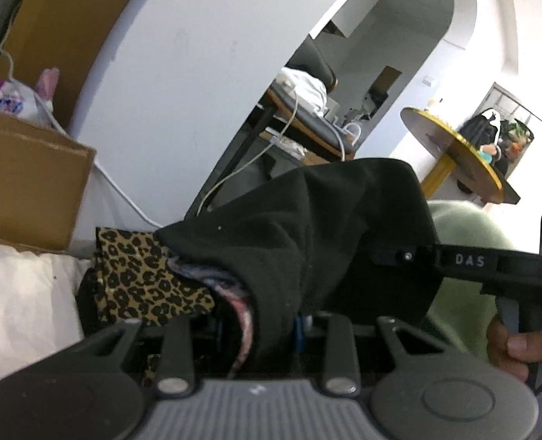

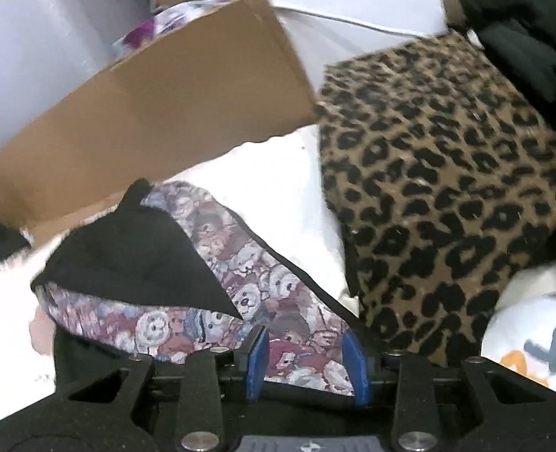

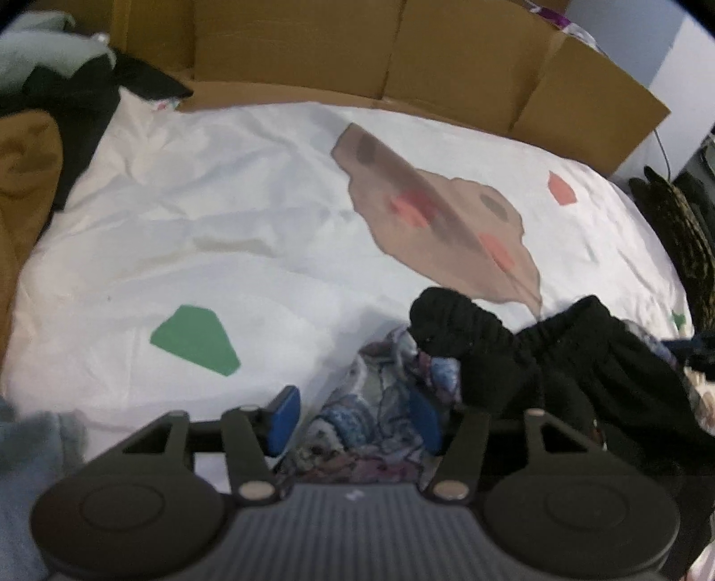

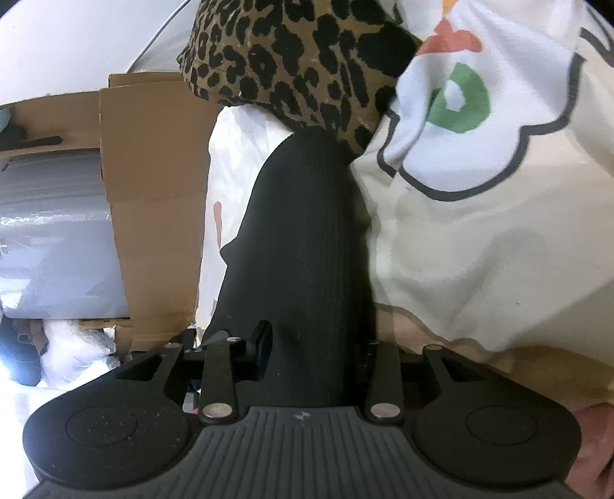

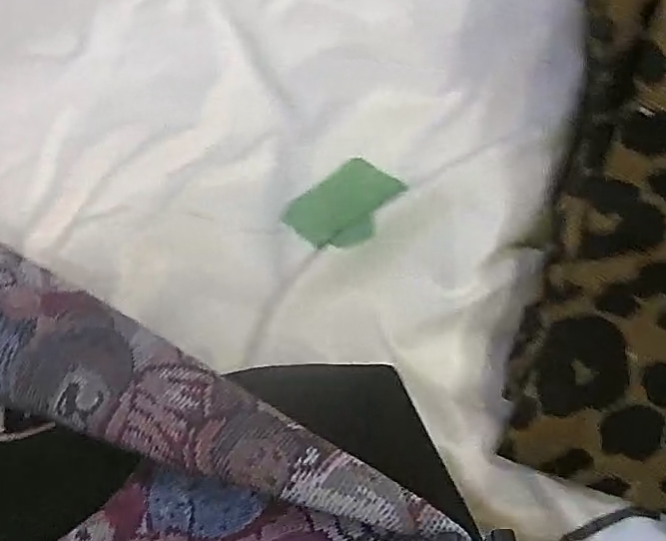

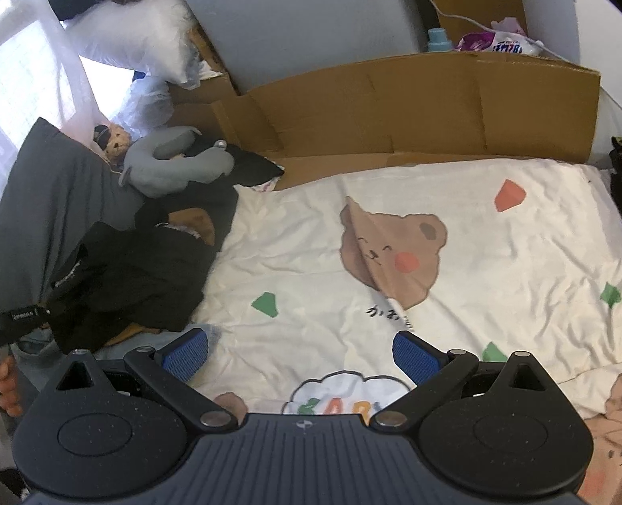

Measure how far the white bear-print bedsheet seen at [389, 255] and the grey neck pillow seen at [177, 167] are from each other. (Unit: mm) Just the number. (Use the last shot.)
493
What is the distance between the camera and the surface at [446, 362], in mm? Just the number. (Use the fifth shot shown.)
222
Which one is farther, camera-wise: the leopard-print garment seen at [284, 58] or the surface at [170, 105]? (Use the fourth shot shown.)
surface at [170, 105]
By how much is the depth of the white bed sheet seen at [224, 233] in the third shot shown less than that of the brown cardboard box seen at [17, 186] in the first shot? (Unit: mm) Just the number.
74
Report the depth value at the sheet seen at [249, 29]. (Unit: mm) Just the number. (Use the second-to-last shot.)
302
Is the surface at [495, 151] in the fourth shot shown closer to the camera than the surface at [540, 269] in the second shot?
yep
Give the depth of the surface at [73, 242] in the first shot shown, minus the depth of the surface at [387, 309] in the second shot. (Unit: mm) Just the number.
152
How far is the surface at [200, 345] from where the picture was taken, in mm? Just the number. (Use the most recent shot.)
120
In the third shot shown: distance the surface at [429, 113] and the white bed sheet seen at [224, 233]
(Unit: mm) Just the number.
357
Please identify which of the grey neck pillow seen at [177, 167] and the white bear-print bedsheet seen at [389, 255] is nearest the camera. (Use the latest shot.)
white bear-print bedsheet
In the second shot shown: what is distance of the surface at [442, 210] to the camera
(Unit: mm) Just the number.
219
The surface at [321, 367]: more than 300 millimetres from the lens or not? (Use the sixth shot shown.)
yep
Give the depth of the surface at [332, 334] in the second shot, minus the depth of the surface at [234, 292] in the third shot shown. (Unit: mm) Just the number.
54
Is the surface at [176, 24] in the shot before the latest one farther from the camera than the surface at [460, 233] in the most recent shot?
nope
